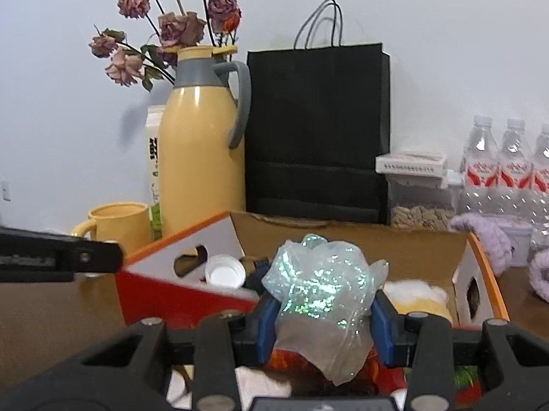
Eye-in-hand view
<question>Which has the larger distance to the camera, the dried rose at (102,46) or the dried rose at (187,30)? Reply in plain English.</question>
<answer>Of the dried rose at (102,46) and the dried rose at (187,30), the camera is farther from the dried rose at (102,46).</answer>
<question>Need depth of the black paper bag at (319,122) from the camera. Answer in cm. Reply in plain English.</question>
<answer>The black paper bag at (319,122) is at a depth of 57.5 cm.</answer>
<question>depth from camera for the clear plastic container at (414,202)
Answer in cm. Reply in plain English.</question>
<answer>From where the picture was taken, the clear plastic container at (414,202) is about 53.9 cm away.</answer>
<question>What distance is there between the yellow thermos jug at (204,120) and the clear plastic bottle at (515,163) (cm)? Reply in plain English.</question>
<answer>A string stretched from the yellow thermos jug at (204,120) to the clear plastic bottle at (515,163) would measure 49.5 cm.</answer>
